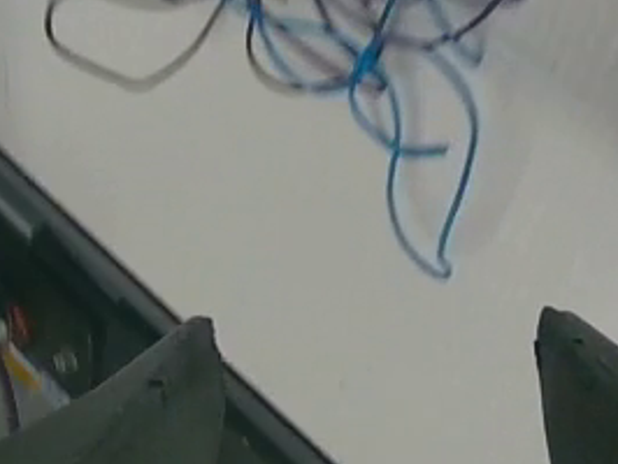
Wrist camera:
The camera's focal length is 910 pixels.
the surface at <224, 121> camera range (millimeters): 333
the surface at <289, 84> camera range (millimeters): 299
the surface at <8, 103> camera range (millimeters): 449
the surface at <31, 446> camera range (millimeters): 95
the surface at <270, 151> camera range (millimeters): 320
the surface at <135, 98> camera range (millimeters): 367
depth at the surface at <368, 298> (millimeters): 315
